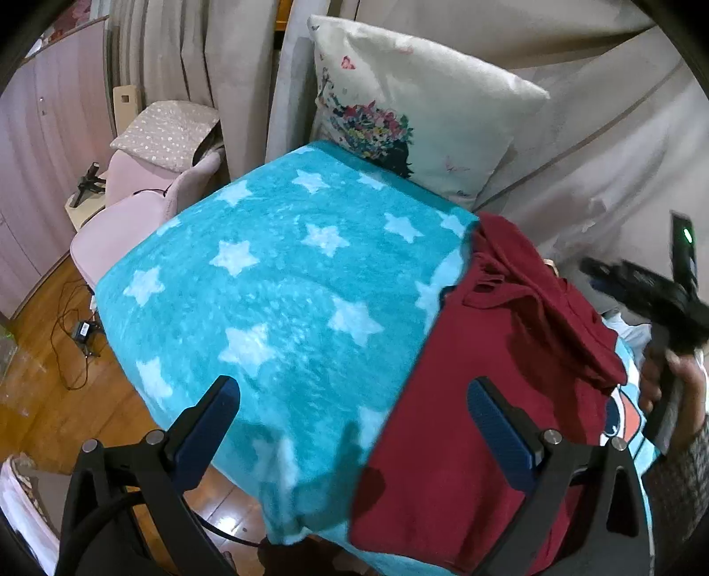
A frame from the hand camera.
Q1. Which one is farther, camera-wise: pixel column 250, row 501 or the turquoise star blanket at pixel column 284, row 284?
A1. pixel column 250, row 501

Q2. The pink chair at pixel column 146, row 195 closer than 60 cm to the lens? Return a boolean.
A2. false

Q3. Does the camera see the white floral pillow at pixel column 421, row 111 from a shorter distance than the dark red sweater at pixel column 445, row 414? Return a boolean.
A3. false

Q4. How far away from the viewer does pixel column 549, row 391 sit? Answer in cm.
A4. 25.6 cm

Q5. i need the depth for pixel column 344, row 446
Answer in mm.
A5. 205 mm

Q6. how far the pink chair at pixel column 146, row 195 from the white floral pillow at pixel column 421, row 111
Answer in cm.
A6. 94.3 cm

